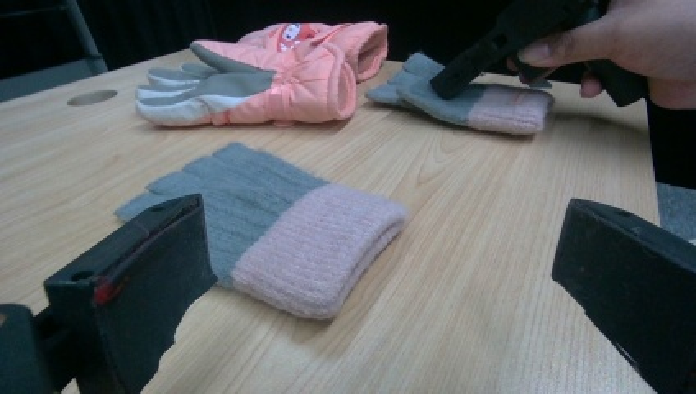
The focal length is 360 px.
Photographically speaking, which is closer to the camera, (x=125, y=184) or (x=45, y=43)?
(x=125, y=184)

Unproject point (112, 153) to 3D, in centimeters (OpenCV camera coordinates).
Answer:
(-19.0, -3.5, 28.5)

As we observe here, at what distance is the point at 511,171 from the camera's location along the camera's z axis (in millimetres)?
239

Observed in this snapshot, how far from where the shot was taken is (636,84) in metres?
0.261

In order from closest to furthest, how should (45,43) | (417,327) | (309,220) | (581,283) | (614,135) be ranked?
(581,283) < (417,327) < (309,220) < (614,135) < (45,43)

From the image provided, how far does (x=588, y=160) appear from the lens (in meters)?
0.248

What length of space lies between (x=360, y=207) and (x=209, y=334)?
0.290ft

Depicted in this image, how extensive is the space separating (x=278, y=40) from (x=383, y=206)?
30.6 centimetres

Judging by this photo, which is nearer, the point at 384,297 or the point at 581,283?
the point at 581,283

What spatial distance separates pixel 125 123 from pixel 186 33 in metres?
1.382

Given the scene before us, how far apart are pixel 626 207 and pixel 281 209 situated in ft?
0.644

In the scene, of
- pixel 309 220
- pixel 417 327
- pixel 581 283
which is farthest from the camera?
pixel 309 220

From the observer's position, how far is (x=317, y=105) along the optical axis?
11.12 inches

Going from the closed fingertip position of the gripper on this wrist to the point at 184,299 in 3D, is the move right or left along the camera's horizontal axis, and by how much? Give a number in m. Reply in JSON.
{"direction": "left", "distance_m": 0.047}

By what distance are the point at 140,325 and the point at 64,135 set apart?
345mm

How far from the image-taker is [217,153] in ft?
0.836

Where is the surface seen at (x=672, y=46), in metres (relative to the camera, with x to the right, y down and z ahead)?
(0.205, -0.095, 0.224)

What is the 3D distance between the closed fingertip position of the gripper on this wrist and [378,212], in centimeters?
6.3

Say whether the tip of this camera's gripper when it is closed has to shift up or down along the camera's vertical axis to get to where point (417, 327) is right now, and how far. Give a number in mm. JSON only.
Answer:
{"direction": "down", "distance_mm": 46}

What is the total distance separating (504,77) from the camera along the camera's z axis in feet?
1.332

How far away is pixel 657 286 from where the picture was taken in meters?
0.066

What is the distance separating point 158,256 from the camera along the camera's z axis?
0.230 feet

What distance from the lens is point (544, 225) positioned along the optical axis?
0.194 m

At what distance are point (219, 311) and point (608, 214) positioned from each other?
0.147 meters

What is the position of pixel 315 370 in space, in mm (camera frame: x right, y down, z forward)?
(-12, 65, 134)

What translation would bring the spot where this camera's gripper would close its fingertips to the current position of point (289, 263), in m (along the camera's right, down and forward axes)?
(-0.035, 0.022, 0.044)

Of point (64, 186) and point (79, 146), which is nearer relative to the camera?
point (64, 186)
